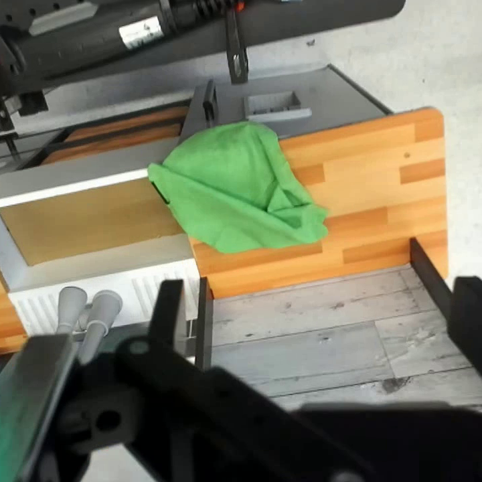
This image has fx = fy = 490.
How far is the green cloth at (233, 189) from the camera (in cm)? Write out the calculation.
True span: about 20.1 cm
Opposite edges: (197, 133), (271, 247)
Span in the image = sqrt((271 - 197)^2 + (247 - 133)^2) = 136 px
Depth = focal length * true span / span in the image = 490 * 20.1 / 136 = 72.4 cm
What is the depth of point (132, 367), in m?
0.11
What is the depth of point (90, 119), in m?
1.26
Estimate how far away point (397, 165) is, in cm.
70.0
